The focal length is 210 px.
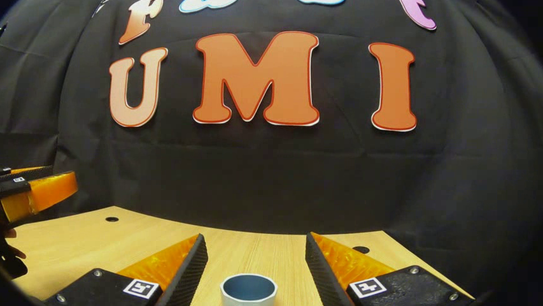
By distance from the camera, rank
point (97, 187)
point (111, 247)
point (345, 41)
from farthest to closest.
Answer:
point (97, 187) > point (345, 41) > point (111, 247)

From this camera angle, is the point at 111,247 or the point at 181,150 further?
the point at 181,150

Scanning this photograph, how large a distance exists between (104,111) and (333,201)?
99.3cm

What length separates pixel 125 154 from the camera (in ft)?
2.094

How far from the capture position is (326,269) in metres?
0.097

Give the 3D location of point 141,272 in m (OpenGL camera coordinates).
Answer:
(-0.069, -0.076, -0.077)

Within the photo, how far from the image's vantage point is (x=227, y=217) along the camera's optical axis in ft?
2.006

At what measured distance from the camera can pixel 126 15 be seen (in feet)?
1.838

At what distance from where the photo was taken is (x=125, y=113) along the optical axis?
609 millimetres

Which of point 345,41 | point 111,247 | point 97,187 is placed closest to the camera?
point 111,247

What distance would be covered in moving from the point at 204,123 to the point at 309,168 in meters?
0.335

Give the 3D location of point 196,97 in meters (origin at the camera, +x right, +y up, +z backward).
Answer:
(-0.221, 0.187, -0.560)

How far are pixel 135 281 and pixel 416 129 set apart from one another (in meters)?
0.664

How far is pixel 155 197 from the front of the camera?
64.3cm

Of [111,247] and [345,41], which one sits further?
[345,41]

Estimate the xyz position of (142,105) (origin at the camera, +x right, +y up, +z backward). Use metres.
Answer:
(-0.443, 0.187, -0.592)

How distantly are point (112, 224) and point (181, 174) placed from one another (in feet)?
1.122

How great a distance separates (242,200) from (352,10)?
0.761m

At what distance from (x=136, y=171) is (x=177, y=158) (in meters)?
0.216

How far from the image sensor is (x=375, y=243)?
49.2cm

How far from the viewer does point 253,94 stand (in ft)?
1.749

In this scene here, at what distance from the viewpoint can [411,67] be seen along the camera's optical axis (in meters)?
0.456

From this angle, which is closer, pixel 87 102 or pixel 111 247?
pixel 111 247
